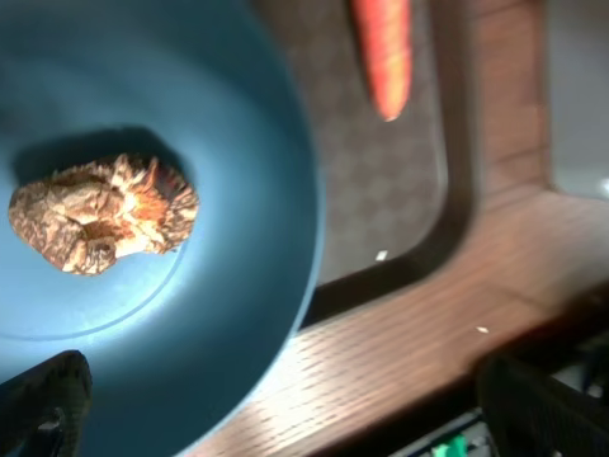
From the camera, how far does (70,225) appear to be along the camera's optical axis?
0.136m

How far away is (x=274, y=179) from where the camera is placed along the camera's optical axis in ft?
0.507

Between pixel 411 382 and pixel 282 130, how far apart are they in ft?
0.612

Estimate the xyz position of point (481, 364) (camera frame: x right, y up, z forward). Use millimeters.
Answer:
(115, -89, 273)

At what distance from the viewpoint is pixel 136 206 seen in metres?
0.148

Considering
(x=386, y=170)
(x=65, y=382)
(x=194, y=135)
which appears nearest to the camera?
(x=65, y=382)

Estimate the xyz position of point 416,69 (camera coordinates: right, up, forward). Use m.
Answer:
(0.053, 0.075, 0.196)

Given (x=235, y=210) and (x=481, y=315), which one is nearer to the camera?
(x=235, y=210)

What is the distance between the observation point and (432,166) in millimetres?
215

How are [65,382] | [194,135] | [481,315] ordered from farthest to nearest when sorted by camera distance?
1. [481,315]
2. [194,135]
3. [65,382]

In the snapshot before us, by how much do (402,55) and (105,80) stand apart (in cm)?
11.9

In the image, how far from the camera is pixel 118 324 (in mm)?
177

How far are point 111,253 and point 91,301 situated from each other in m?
0.038

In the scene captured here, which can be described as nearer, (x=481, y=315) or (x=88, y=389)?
(x=88, y=389)

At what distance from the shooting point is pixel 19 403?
7.0 cm

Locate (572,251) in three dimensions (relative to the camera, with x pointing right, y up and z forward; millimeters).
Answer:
(174, -15, 273)

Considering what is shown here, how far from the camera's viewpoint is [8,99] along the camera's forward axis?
14.2 centimetres

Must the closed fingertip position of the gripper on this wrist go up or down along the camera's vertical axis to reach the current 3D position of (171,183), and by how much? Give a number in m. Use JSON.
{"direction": "up", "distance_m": 0.051}

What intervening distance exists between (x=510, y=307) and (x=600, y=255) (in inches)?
3.05

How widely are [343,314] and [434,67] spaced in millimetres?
129

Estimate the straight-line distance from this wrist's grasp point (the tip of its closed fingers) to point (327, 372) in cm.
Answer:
14.5

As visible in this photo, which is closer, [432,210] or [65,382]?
[65,382]

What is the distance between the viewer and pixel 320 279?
0.211 metres

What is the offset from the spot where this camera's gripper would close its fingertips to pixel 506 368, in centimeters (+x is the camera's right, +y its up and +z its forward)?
(4.9, 0.3, -0.4)

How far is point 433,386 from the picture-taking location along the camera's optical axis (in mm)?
263

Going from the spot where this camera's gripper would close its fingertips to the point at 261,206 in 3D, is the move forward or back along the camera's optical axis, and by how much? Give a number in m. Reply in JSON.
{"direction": "forward", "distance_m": 0.068}

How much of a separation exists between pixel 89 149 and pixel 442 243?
175mm
